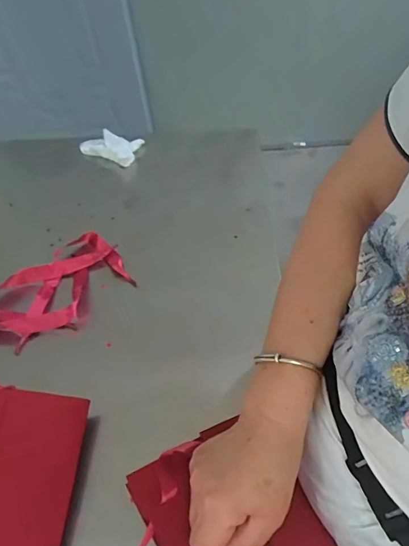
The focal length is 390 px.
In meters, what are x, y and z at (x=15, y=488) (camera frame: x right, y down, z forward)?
(-0.164, 0.188, 0.341)

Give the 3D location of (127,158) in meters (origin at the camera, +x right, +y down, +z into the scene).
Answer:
(-0.132, -0.196, 0.718)

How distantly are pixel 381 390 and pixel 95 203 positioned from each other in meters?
0.539

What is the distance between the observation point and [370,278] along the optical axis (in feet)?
0.981

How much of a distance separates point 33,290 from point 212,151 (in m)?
0.387

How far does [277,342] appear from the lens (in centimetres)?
33.0

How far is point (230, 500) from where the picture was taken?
0.256m

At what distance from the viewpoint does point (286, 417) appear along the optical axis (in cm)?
28.6

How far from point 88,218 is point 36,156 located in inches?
8.70

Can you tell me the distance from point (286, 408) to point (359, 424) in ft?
0.182

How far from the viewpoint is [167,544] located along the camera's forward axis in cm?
28.6

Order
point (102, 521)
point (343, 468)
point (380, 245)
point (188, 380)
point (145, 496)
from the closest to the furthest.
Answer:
point (380, 245)
point (343, 468)
point (145, 496)
point (102, 521)
point (188, 380)

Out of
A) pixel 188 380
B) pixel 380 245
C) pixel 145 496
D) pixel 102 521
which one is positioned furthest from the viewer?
pixel 188 380

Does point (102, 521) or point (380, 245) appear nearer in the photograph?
point (380, 245)

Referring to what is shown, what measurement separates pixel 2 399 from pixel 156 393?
0.245 meters

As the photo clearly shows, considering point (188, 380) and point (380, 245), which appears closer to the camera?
point (380, 245)

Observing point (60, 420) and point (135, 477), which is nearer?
point (135, 477)

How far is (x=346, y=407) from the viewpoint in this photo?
0.266 metres

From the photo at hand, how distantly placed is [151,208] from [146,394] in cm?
28.5

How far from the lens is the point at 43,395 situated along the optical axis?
385mm

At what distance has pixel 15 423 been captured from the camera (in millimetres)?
365

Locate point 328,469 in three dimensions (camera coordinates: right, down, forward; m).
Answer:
(0.096, 0.152, 0.287)

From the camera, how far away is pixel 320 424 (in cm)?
29.6
